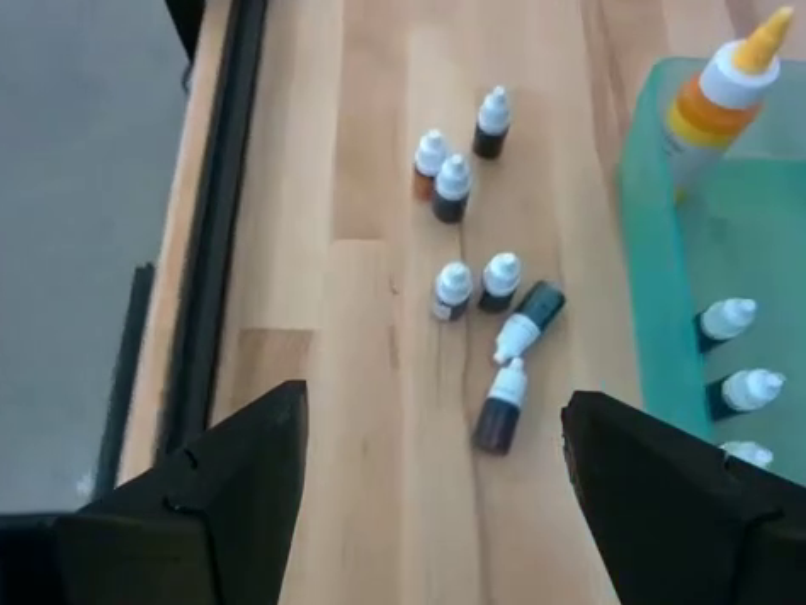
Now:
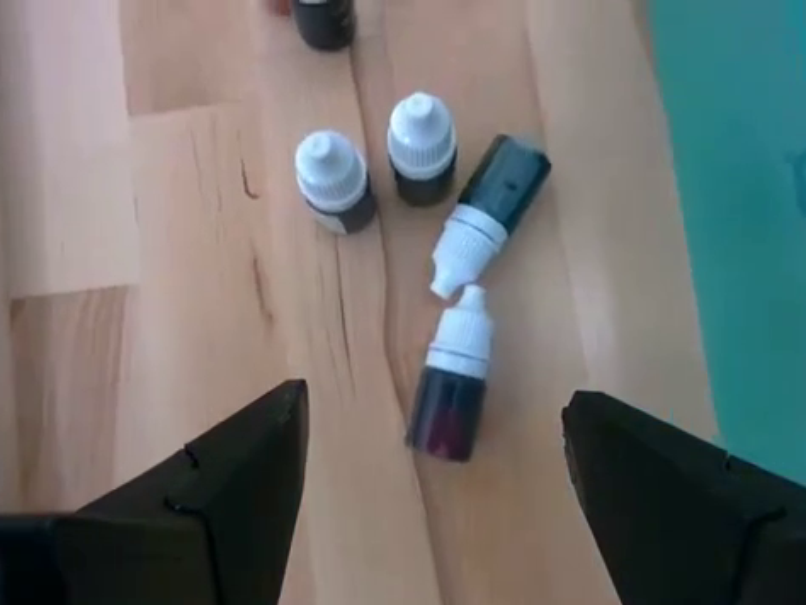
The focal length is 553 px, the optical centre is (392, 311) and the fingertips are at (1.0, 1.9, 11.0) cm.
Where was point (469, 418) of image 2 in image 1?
[510, 429]
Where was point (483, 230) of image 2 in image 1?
[527, 327]
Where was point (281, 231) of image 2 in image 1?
[409, 314]
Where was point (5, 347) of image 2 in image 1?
[233, 357]
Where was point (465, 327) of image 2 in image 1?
[511, 378]
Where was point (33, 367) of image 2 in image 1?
[248, 370]
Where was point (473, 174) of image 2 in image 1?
[523, 298]
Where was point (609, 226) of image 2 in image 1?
[596, 340]
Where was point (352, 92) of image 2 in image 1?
[458, 246]
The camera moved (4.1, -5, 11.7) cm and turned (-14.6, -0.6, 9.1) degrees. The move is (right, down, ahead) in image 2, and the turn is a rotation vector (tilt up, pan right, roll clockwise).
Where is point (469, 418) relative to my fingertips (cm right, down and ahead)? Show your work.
Match in image 1: (510, 429)
Lens distortion: small
Corrected for the turn = (510, 429) rotated by (14.6, 0.6, -9.1) degrees = (520, 267)
Disparity in y = 267 − 418 = -151 px
Pixels from centre = 267 − 311 = -44 px
Depth = (focal length × move down − pixels from centre × move ahead) ÷ disparity = (553 × (-5) − (-44) × 11.7) ÷ (-151) = (-2765 − (-514.8)) ÷ (-151) = -2250.2 ÷ (-151) = 14.9 cm
Right of the camera = (x − centre x) × depth ÷ focal length = (469 − 392) × 14.9 ÷ 553 = 2.1 cm
Down from the camera = (y − centre y) × depth ÷ focal length = (418 − 311) × 14.9 ÷ 553 = 2.9 cm
Offset = (right, down, depth) − fingertips = (2.1, 2.9, 14.9) − (1.0, 1.9, 11.0) = (1.1, 1.0, 3.9) cm
Is that point where the fingertips would close? no
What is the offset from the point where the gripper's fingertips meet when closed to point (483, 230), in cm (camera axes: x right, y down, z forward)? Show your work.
Match in image 1: (527, 327)
Lens distortion: small
Corrected for the turn = (527, 327) rotated by (14.6, 0.6, -9.1) degrees = (527, 161)
Disparity in y = 161 − 230 = -69 px
Pixels from centre = 161 − 311 = -150 px
Depth = (focal length × move down − pixels from centre × move ahead) ÷ disparity = (553 × (-5) − (-150) × 11.7) ÷ (-69) = (-2765 − (-1755)) ÷ (-69) = -1010 ÷ (-69) = 14.6 cm
Right of the camera = (x − centre x) × depth ÷ focal length = (483 − 392) × 14.6 ÷ 553 = 2.4 cm
Down from the camera = (y − centre y) × depth ÷ focal length = (230 − 311) × 14.6 ÷ 553 = -2.1 cm
Offset = (right, down, depth) − fingertips = (2.4, -2.1, 14.6) − (1.0, 1.9, 11.0) = (1.4, -4.0, 3.6) cm
Is that point where the fingertips would close? no
